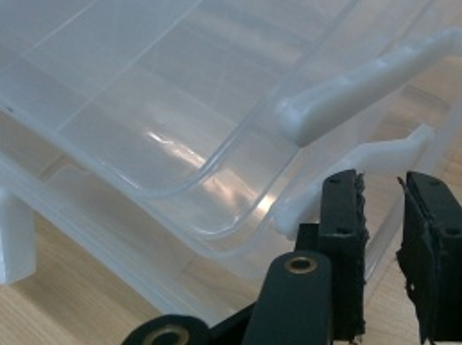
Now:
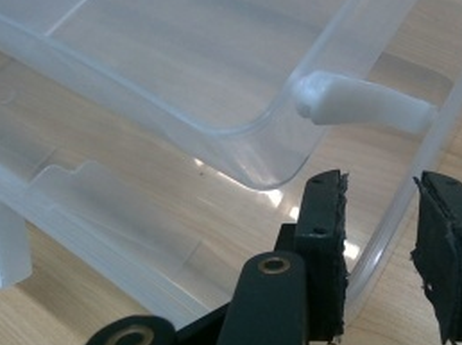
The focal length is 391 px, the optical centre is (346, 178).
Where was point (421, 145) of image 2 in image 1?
[438, 156]
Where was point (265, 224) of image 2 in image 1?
[287, 228]
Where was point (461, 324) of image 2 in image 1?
on the gripper
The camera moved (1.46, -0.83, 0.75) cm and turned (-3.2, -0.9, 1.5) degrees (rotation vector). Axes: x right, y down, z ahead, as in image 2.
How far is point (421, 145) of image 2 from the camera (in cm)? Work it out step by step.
Same point in image 1: (438, 156)
Lens distortion: small
Corrected for the turn = (438, 156) rotated by (3.2, 0.9, -1.5) degrees = (444, 131)
Disparity in x = 444 − 421 = 23 px
Pixels from centre = 444 − 346 = 98 px
Depth = (focal length × move right − pixels from centre × move ahead) ÷ disparity = (391 × 1.46 − 98 × 0.75) ÷ 23 = (570.86 − 73.5) ÷ 23 = 497.36 ÷ 23 = 21.6 cm
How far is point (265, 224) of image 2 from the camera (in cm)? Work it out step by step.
Same point in image 1: (287, 228)
Lens distortion: small
Corrected for the turn = (287, 228) rotated by (3.2, 0.9, -1.5) degrees = (295, 207)
Disparity in x = 295 − 265 = 30 px
Pixels from centre = 295 − 346 = -51 px
Depth = (focal length × move right − pixels from centre × move ahead) ÷ disparity = (391 × 1.46 − (-51) × 0.75) ÷ 30 = (570.86 − (-38.25)) ÷ 30 = 609.11 ÷ 30 = 20.3 cm
